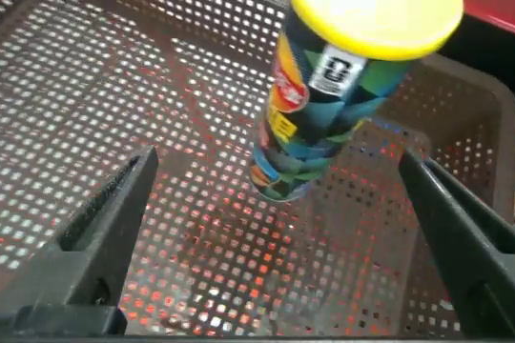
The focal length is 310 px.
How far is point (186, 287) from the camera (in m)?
0.270
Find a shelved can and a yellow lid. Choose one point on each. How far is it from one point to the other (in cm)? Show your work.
Shelved can: pixel (352, 43), depth ≈ 12.6 cm
Yellow lid: pixel (390, 30), depth ≈ 12.4 cm
Difference across the image ≈ 1.6 cm
Depth difference = 12.6 − 12.4 = 0.2 cm
Distance = √(difference across the image² + depth difference²) = √(1.6² + 0.2²) = 1.6 cm
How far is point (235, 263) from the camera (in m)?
0.285
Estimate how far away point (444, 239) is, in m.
0.096
